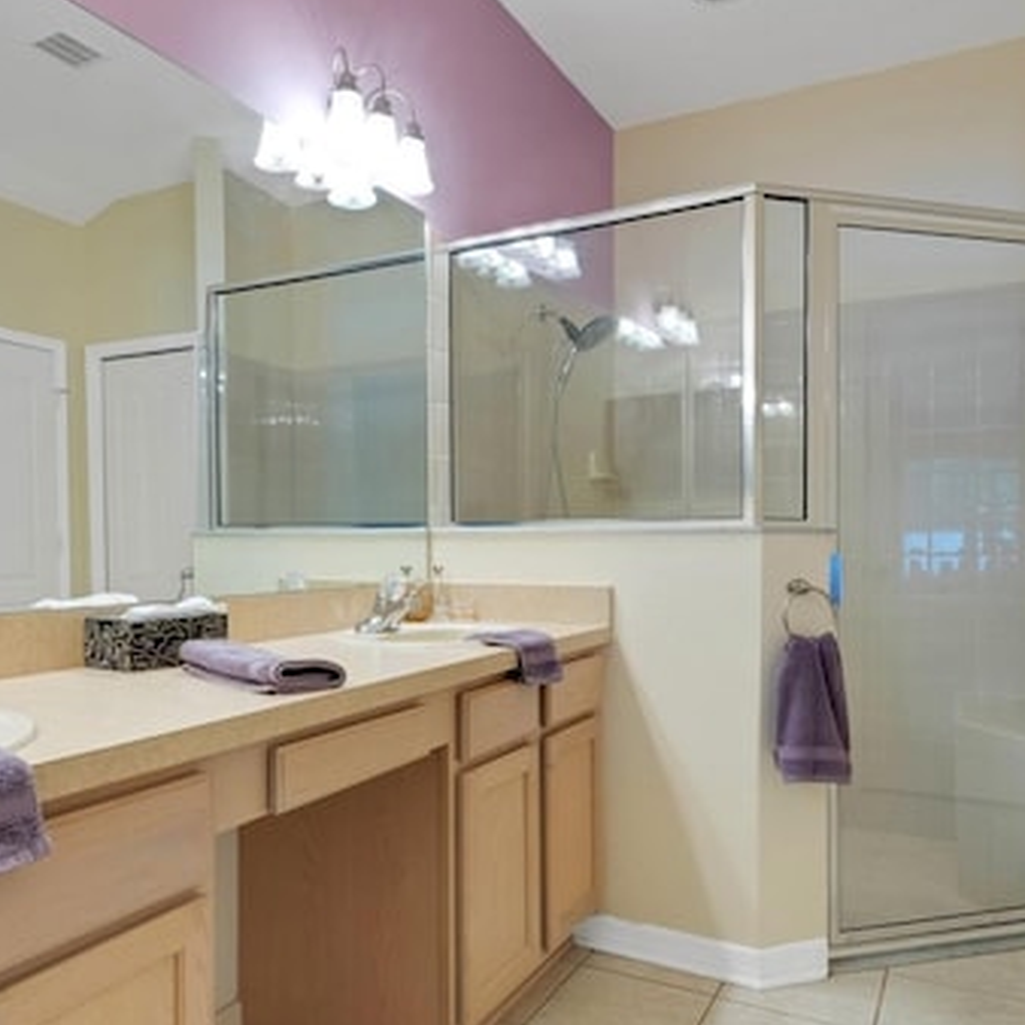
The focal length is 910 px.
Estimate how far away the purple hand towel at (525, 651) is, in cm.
196.1
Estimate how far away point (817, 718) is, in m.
2.086
